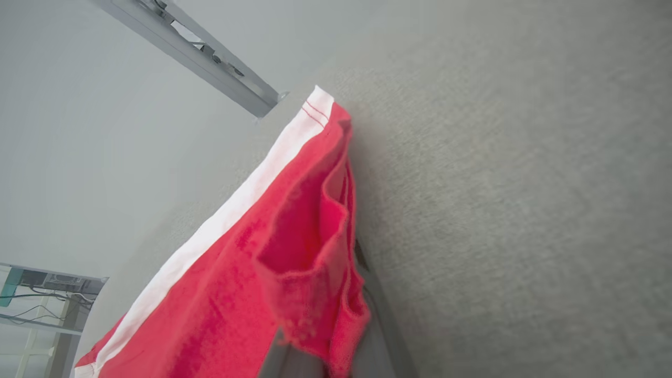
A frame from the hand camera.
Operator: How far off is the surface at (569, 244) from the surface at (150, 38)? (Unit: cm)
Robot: 57.3 centimetres
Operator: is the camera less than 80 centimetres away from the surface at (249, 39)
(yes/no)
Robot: yes
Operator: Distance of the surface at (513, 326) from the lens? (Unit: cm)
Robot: 7.8 centimetres
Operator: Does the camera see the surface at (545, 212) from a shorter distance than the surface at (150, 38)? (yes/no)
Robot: yes
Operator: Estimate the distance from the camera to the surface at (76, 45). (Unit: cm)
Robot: 38.7 centimetres
